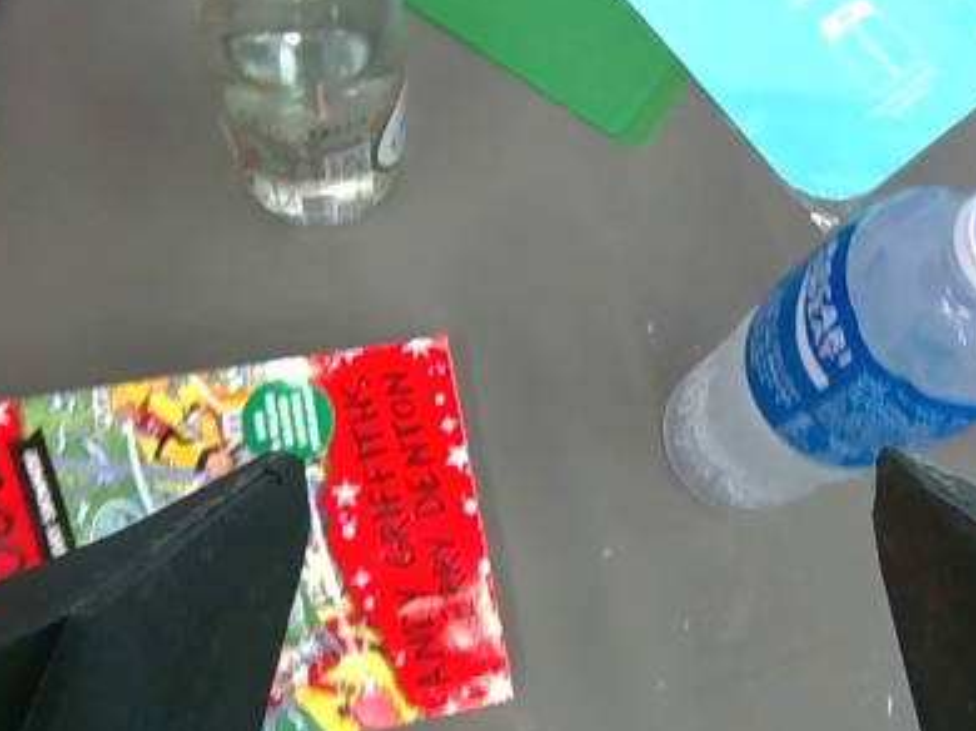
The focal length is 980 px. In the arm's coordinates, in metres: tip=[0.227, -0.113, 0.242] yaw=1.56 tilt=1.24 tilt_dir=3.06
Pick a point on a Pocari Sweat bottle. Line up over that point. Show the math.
Pocari Sweat bottle: at (914, 321)
Going straight down, the gripper lands at: (481, 607)
Gap right in the image ≈ 0.088 m
Gap up in the image ≈ 0.052 m
Image right, in the arm's axes = (cos(yaw), sin(yaw)) = (cos(1.56), sin(1.56)) = (0.011, 1.000)
Image up, in the arm's axes = (-sin(yaw), cos(yaw)) = (-1.000, 0.011)
Move = gap right · image right + gap up · image up = 0.088 · (0.011, 1.000) + 0.052 · (-1.000, 0.011) = (-0.051, 0.089) m
New position = tip + move = (0.227, -0.113) + (-0.051, 0.089) = (0.176, -0.024) m
Distance to move = √((-0.051)² + 0.089²) = 0.103 m
Lined up already (within 0.02 m)? 0.103 ≥ 0.02, so no
